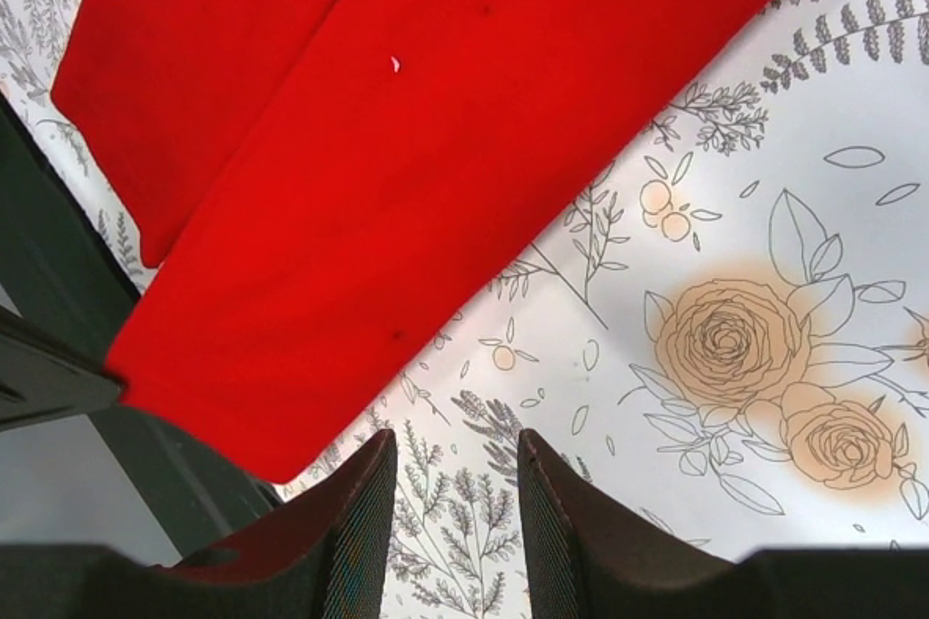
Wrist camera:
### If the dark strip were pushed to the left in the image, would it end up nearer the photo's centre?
no

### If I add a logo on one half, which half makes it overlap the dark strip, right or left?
left

